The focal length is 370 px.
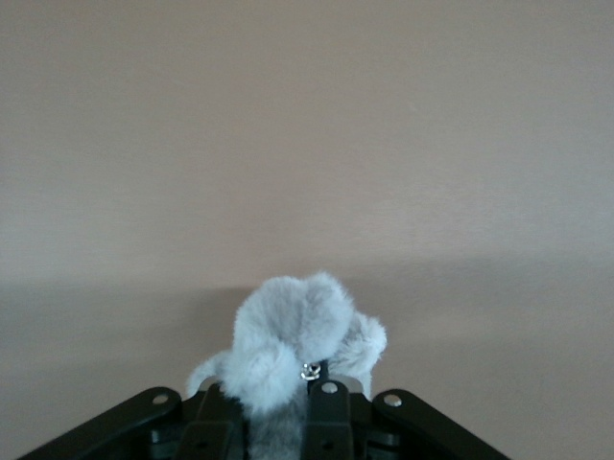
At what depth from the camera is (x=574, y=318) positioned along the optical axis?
22.7 cm

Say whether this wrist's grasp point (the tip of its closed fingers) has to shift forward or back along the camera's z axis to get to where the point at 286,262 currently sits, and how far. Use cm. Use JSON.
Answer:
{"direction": "forward", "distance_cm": 4.3}

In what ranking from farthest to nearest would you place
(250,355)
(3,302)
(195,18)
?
1. (195,18)
2. (3,302)
3. (250,355)

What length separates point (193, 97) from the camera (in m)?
0.210

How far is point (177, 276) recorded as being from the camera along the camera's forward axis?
20.0 cm

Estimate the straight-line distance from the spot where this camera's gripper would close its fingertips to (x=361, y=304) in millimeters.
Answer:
65

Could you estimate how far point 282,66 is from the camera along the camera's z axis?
218mm

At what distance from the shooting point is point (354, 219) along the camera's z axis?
0.705ft

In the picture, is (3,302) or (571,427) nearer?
(3,302)

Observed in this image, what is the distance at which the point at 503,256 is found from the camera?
22.5 centimetres

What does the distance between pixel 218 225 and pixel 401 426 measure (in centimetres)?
14.1

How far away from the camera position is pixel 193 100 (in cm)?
21.0

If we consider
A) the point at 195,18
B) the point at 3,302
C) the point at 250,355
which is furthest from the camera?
the point at 195,18

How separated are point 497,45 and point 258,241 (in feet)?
0.651

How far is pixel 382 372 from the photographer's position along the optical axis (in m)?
0.209

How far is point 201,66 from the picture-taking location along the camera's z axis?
212 millimetres

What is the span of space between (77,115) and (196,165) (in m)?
0.069

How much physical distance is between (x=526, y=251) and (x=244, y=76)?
0.200m

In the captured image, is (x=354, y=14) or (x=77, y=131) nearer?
(x=77, y=131)

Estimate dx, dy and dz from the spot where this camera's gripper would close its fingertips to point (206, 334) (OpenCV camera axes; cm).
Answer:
(-4.5, -0.8, 3.5)

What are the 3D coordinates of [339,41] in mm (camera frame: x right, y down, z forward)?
(18, -117, 224)

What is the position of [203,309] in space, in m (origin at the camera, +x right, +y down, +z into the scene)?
(-0.057, 0.040, 0.200)

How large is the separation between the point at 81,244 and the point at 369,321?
6.12 inches

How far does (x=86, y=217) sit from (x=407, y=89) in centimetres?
19.8

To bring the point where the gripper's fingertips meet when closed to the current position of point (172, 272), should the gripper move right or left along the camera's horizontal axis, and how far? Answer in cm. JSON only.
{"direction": "left", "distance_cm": 6.4}

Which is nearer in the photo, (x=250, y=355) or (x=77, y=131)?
(x=250, y=355)

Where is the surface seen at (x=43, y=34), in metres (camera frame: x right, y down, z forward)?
(-0.146, -0.109, 0.202)
